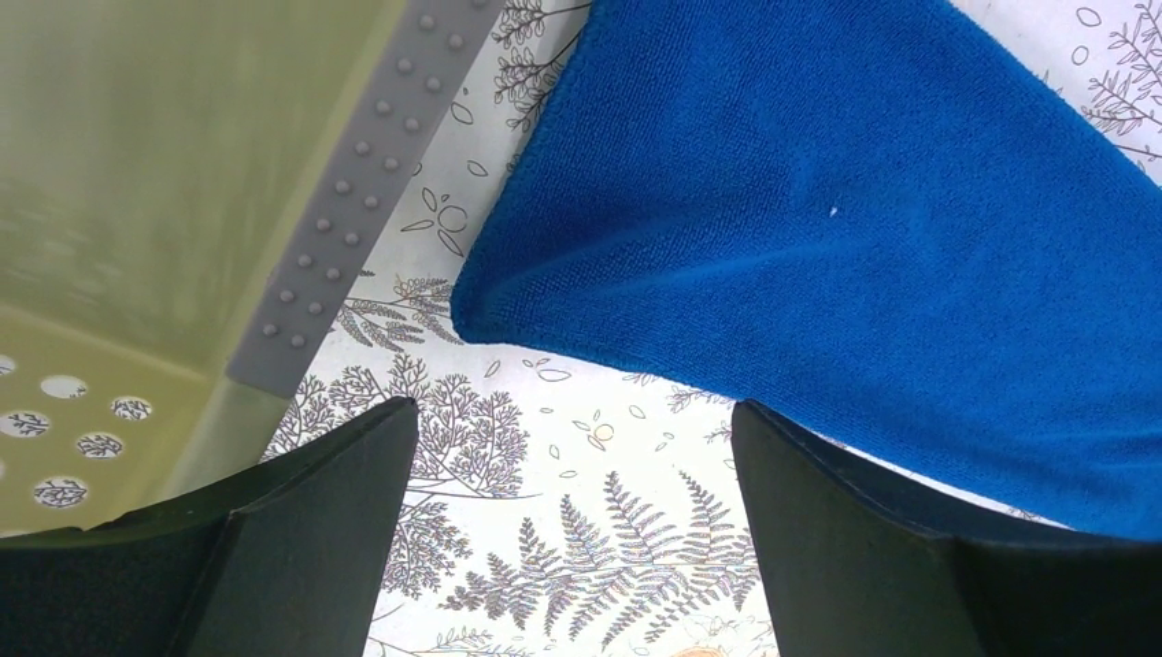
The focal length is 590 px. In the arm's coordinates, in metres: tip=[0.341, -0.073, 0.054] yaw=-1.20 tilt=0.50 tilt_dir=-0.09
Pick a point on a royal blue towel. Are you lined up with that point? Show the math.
Royal blue towel: at (821, 225)
Spot straight below the gripper: (542, 337)
Offset right in the image ~ 0.095 m
Offset up in the image ~ 0.032 m
Image right, in the arm's axes = (cos(yaw), sin(yaw)) = (cos(-1.20), sin(-1.20)) = (0.362, -0.932)
Image up, in the arm's axes = (-sin(yaw), cos(yaw)) = (0.932, 0.362)
Move = offset right * image right + offset up * image up = 0.095 * (0.362, -0.932) + 0.032 * (0.932, 0.362) = (0.064, -0.077) m
New position = tip + move = (0.341, -0.073) + (0.064, -0.077) = (0.405, -0.150) m
Length of the move = sqrt(0.064**2 + (-0.077)**2) = 0.100 m
Lined up (within 0.02 m)? 0.100 >= 0.02, so no
